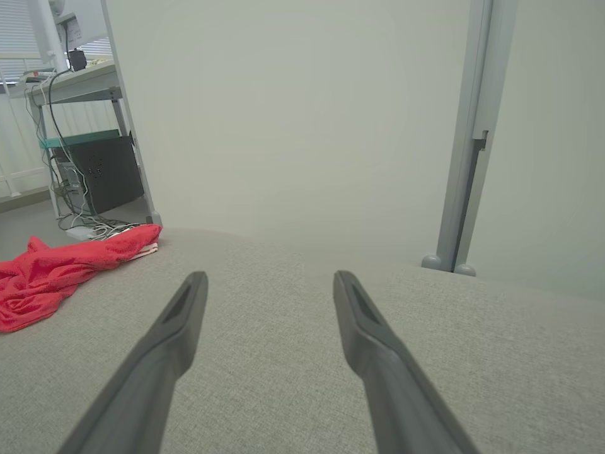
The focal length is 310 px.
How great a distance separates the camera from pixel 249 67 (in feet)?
2.53

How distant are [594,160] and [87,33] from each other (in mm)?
1704

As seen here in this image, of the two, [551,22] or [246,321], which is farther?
[551,22]

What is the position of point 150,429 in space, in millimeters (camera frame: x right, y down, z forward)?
(-30, 41, 56)

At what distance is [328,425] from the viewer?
0.647ft

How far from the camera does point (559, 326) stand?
0.30 m

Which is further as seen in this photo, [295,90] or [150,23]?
[150,23]

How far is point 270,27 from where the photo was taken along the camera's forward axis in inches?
28.28

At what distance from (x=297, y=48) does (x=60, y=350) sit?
710 millimetres

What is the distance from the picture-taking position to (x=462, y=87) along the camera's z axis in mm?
608

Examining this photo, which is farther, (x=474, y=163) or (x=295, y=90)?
(x=295, y=90)

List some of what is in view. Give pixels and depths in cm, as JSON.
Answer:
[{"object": "garment", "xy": [31, 284], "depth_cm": 35.2}]

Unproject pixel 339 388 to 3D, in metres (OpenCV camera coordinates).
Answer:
(0.027, 0.120, 0.226)

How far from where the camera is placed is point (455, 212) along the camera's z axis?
684 millimetres

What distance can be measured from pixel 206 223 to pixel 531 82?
0.87 m

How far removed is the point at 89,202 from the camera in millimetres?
1684

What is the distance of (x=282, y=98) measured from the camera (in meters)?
0.76

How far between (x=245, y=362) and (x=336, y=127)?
1.972ft
